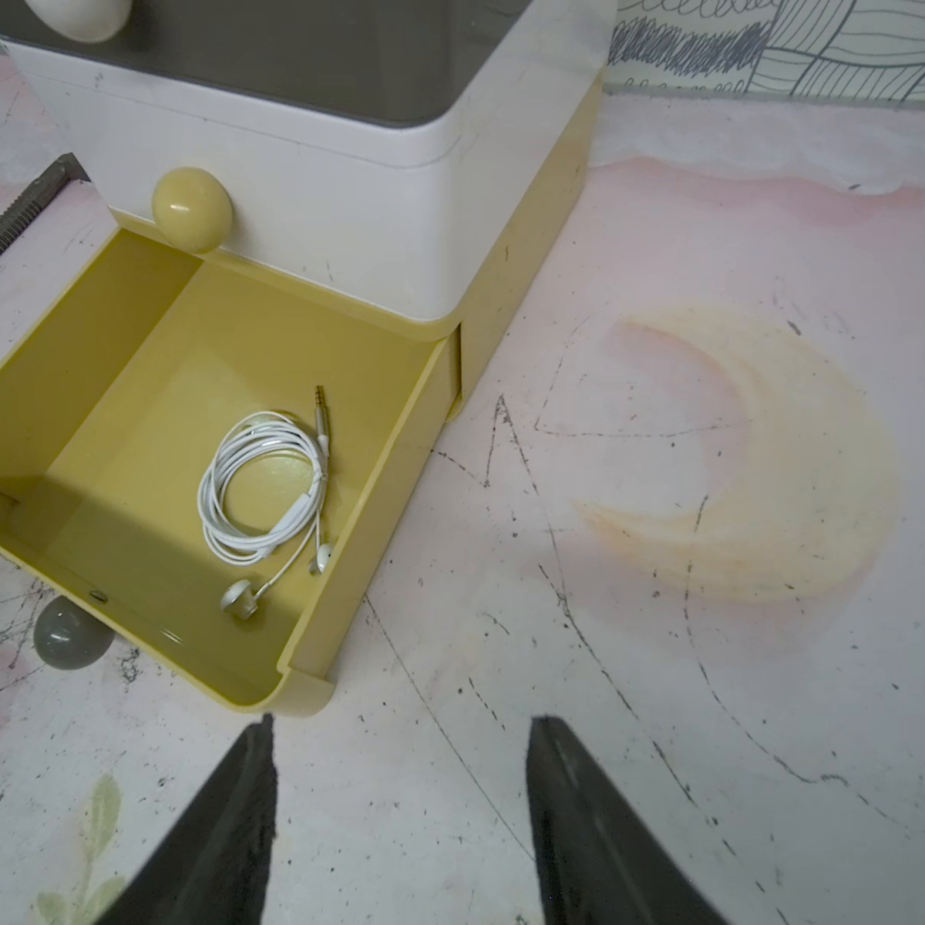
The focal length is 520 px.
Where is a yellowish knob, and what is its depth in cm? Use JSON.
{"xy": [191, 200], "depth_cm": 18.9}
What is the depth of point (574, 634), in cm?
21.5
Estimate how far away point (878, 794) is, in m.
0.18
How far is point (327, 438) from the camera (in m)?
0.27
